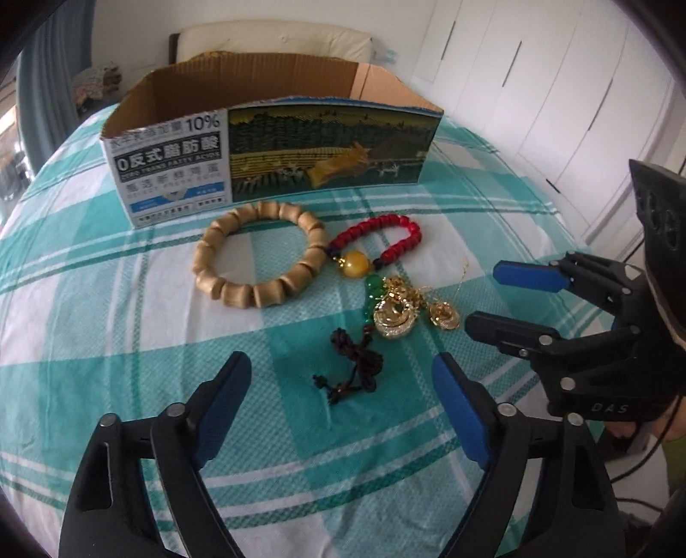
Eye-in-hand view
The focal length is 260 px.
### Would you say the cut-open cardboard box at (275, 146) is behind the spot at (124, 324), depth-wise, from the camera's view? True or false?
True

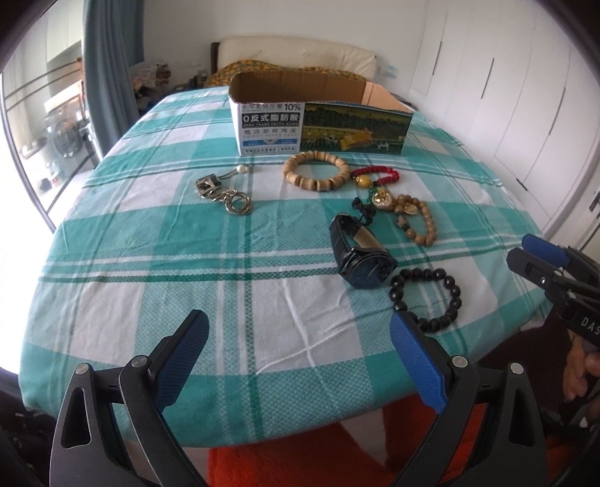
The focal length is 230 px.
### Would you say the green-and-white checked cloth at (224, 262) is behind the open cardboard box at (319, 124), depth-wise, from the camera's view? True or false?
False

